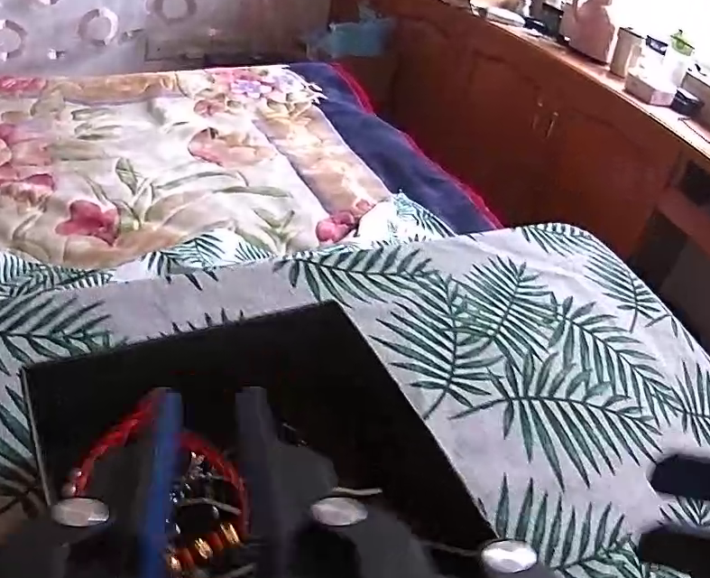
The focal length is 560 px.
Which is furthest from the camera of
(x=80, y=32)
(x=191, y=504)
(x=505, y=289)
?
(x=80, y=32)

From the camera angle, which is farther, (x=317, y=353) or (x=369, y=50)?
(x=369, y=50)

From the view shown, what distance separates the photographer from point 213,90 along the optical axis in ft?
3.931

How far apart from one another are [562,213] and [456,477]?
4.640ft

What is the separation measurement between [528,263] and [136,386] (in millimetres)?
304

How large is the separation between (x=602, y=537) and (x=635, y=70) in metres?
1.415

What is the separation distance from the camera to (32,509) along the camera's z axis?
0.177 metres

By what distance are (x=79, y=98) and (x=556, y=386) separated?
3.686 ft

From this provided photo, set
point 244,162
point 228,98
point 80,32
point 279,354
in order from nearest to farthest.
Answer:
point 279,354 → point 244,162 → point 228,98 → point 80,32

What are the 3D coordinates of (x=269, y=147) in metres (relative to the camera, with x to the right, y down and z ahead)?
(-0.161, -0.275, 1.048)

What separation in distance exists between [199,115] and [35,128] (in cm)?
34.7

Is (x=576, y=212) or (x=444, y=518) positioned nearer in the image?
(x=444, y=518)

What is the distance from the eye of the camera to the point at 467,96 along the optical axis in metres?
1.634

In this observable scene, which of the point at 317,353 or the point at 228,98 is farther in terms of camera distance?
the point at 228,98

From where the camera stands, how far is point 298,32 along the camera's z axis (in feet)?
6.705

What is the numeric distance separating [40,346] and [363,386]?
15.5 cm

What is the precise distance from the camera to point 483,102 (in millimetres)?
1594

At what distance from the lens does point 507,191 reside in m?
1.597

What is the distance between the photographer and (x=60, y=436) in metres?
0.180

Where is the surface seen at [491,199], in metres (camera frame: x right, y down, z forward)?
(0.426, -0.265, 1.656)

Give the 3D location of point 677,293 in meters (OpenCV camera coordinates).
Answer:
(1.027, 0.025, 1.531)

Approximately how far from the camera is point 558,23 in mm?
1605

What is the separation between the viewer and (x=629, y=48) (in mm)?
1348
